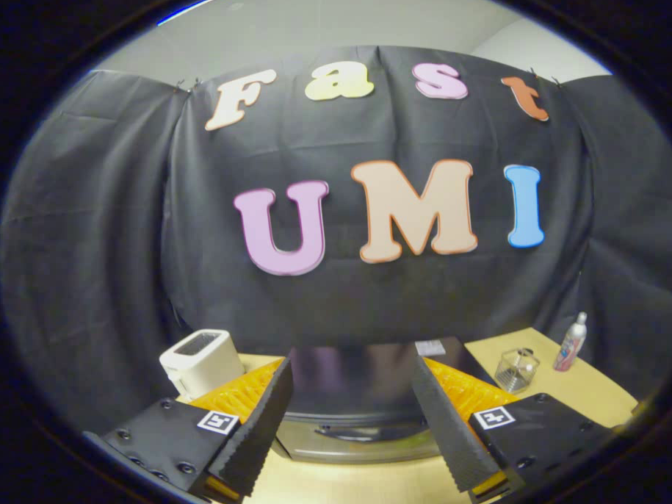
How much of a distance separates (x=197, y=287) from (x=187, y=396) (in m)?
0.458

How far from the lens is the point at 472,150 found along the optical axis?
60.3cm

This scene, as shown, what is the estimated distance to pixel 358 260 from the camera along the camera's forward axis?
0.670 meters

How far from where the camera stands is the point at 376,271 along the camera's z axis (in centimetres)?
66.9

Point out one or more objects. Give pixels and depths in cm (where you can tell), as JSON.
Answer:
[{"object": "light wooden table", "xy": [357, 492]}, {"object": "lid", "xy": [516, 369], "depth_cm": 36.2}, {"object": "printed label", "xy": [571, 344]}]

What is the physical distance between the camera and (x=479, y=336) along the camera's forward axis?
66.4 cm

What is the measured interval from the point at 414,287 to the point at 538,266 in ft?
1.579

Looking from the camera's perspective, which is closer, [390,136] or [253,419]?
[253,419]

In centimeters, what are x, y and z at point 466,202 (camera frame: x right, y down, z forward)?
(37.9, -17.4, 62.0)

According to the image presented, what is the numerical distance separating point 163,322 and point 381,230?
0.898 metres

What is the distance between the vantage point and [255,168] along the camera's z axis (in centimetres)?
69.1

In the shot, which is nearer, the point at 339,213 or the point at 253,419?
the point at 253,419

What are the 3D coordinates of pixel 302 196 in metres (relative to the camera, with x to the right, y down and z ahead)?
(-0.097, -0.182, 0.667)

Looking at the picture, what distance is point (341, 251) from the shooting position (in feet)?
2.208

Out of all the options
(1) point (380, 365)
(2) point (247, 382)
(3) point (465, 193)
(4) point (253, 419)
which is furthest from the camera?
(3) point (465, 193)

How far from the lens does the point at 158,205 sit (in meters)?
0.732

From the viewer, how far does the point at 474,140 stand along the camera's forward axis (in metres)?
0.599

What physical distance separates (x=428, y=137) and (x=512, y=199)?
350mm
